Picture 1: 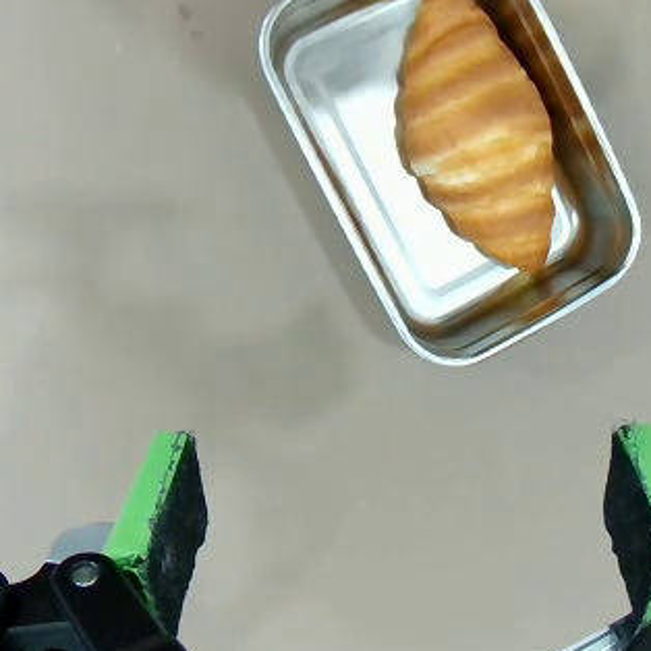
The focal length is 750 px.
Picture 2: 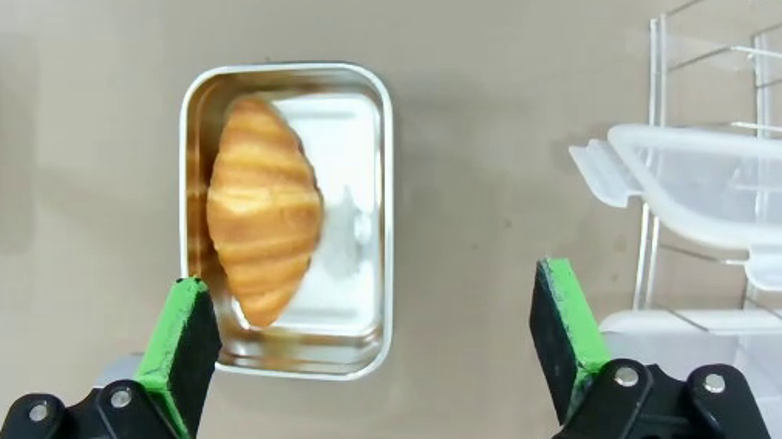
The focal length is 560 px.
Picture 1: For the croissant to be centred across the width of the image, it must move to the left.
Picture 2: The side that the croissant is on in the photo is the left.
